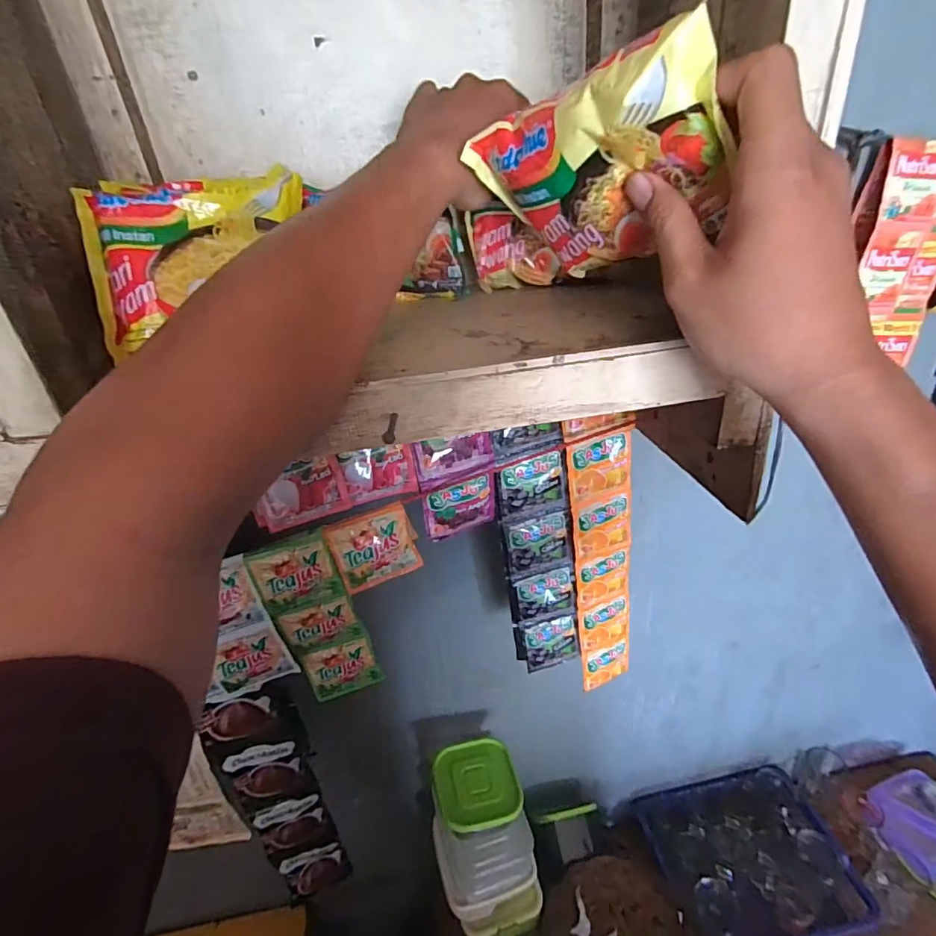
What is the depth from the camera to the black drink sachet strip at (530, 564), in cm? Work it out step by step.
Edges: (527, 426), (546, 668)
True size across the view ≈ 26.9 cm
Size in pixels = √((546 − 527)² + (668 − 426)²) = 243 px
Focal length ≈ 490 px
Distance = focal length × true size ÷ size in pixels = 490 × 26.9 ÷ 243 = 54.2 cm
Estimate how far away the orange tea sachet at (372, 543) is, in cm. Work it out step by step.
Edges: (334, 563), (415, 531)
True size across the view ≈ 8.0 cm
Size in pixels = √((415 − 334)² + (563 − 531)²) = 87 px
Distance = focal length × true size ÷ size in pixels = 490 × 8.0 ÷ 87 = 45.1 cm
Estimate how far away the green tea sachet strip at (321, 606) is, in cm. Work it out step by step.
Edges: (279, 542), (348, 693)
True size across the view ≈ 16.3 cm
Size in pixels = √((348 − 279)² + (693 − 542)²) = 166 px
Distance = focal length × true size ÷ size in pixels = 490 × 16.3 ÷ 166 = 48.1 cm
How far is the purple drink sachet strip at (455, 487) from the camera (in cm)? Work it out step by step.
Edges: (435, 439), (450, 536)
True size across the view ≈ 9.4 cm
Size in pixels = √((450 − 435)² + (536 − 439)²) = 98 px
Distance = focal length × true size ÷ size in pixels = 490 × 9.4 ÷ 98 = 47.0 cm
